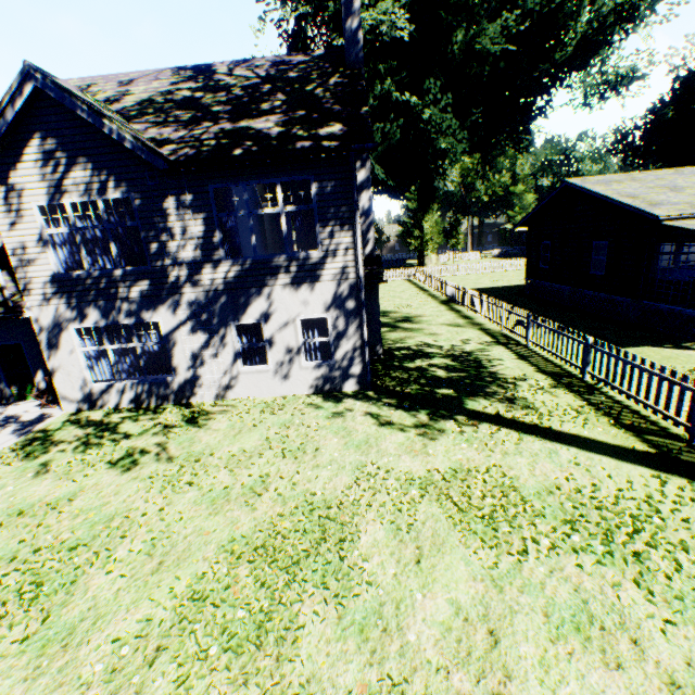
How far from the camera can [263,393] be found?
11.2 metres

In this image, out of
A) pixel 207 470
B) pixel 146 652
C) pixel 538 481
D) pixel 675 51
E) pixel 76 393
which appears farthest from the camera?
pixel 675 51

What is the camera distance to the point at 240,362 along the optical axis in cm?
1093

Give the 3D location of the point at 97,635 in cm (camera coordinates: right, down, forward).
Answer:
(-320, 368, 444)

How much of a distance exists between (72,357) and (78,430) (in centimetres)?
241

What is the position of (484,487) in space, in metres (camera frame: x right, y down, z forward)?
(2.51, 2.55, 6.36)

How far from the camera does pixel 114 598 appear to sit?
4914 mm

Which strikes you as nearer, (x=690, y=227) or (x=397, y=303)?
(x=690, y=227)

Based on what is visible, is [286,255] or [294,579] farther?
[286,255]

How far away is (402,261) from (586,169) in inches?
1739

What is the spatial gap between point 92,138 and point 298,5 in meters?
28.5

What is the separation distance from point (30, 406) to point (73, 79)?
12.2m

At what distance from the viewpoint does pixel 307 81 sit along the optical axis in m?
11.3

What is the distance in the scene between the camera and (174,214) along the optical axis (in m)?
9.67

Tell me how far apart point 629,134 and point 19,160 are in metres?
63.0

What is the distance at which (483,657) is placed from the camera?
3.85m

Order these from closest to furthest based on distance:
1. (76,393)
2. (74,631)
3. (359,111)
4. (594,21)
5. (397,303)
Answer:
(74,631) < (359,111) < (76,393) < (397,303) < (594,21)

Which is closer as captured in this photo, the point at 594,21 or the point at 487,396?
the point at 487,396

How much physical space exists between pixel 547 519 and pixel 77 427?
40.0 ft

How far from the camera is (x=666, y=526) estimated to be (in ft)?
17.3

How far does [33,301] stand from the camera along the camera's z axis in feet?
34.3

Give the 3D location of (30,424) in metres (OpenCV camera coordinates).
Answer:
(-9.84, 2.38, 10.80)

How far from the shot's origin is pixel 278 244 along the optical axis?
19.5 m
